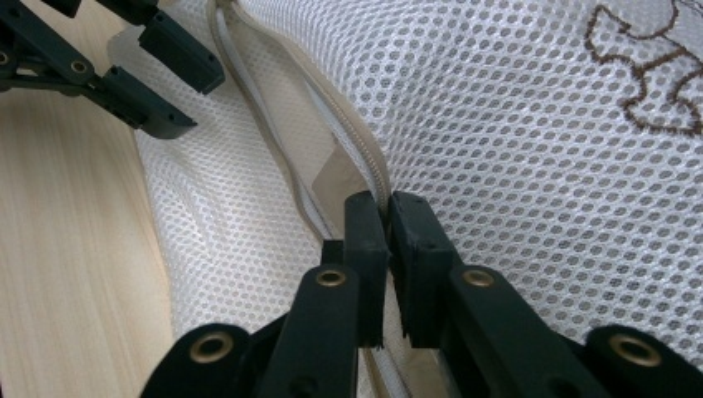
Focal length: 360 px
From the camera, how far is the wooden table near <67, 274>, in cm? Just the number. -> 17.4
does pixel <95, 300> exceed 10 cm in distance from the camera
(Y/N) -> Y.
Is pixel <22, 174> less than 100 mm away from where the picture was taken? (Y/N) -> N.
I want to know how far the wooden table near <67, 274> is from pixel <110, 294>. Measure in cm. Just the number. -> 2.6
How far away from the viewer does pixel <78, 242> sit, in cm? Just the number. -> 18.1
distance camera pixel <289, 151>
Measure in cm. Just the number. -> 19.4
